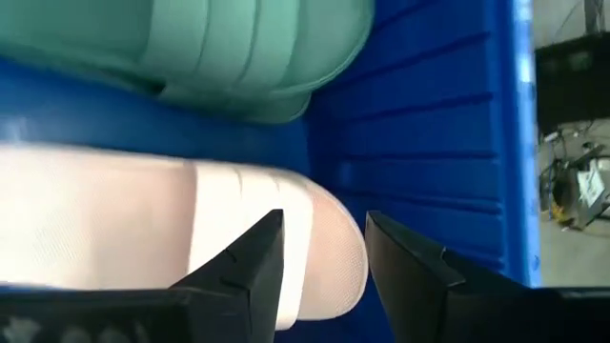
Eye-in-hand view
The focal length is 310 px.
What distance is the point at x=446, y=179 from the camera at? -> Maybe 19.7 centimeters.
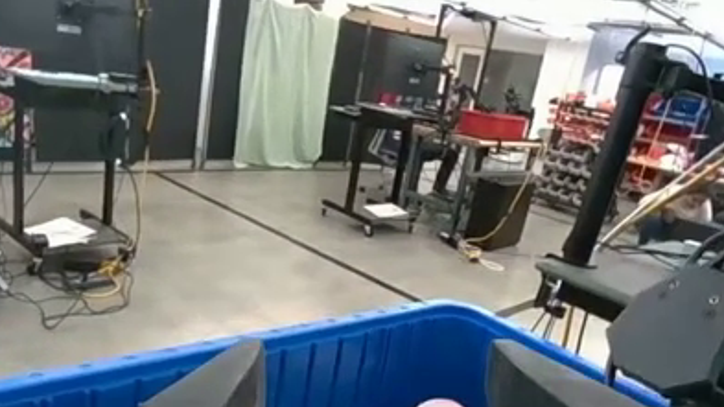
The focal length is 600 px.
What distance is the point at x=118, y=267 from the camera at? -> Maybe 313.6 centimeters.
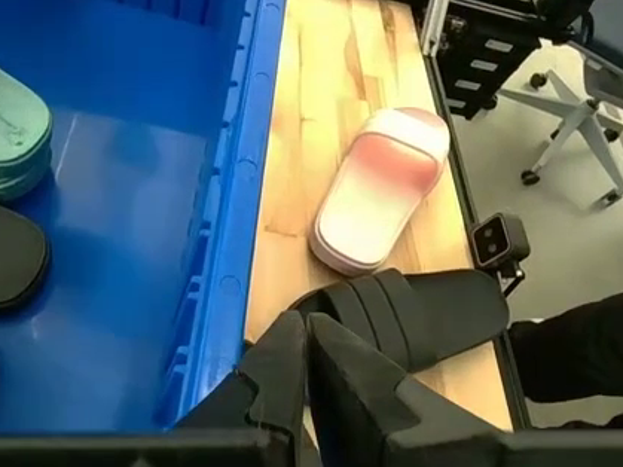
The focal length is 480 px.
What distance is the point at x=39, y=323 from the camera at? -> Maybe 34.4 centimeters.
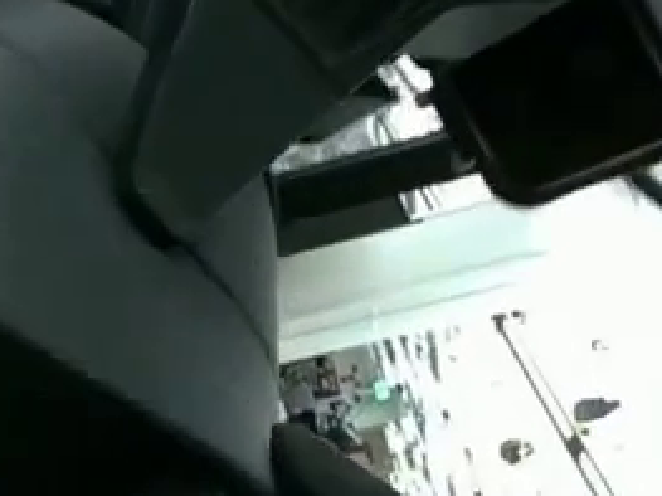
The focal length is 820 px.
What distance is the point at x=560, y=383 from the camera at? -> Maybe 413.9 centimeters.
